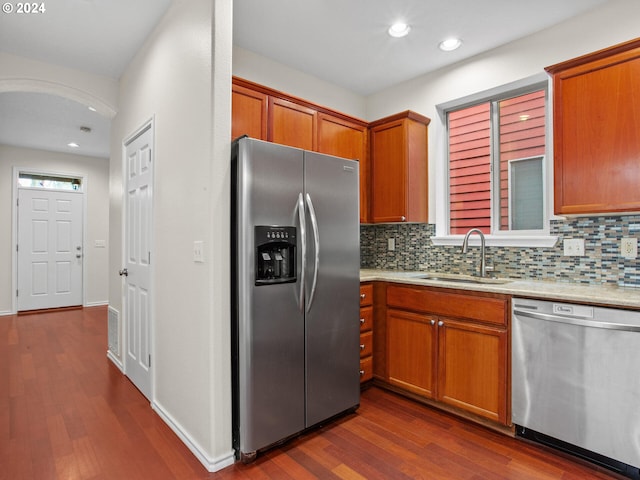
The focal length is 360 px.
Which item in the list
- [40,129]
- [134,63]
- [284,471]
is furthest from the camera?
[40,129]

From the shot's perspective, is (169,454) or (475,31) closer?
(169,454)

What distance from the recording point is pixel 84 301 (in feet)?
21.0

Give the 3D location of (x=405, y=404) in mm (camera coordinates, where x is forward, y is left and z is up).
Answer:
(2621, -622, -1197)

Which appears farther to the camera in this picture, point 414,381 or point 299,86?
point 299,86

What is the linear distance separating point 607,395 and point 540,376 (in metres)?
0.30

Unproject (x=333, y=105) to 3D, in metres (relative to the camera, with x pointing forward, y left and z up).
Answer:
(3.57, -0.13, 1.33)

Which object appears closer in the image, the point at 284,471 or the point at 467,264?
the point at 284,471

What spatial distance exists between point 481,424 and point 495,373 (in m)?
0.38

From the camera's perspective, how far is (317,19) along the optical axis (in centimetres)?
250

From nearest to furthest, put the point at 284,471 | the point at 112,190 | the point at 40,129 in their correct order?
the point at 284,471
the point at 112,190
the point at 40,129

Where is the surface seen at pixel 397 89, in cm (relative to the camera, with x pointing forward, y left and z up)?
(354, -76, 148)

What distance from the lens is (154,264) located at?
8.43 ft

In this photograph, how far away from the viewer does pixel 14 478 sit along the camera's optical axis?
180cm

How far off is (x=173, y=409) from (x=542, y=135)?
3269 millimetres

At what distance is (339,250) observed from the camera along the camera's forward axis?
236 centimetres

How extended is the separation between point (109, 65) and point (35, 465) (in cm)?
299

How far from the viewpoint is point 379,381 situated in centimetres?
291

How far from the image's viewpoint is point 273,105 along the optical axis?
270 centimetres

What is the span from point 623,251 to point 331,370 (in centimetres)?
195

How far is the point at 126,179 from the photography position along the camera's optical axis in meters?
3.15

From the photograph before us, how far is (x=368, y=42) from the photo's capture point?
9.14 feet

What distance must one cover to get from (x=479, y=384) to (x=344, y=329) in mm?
907
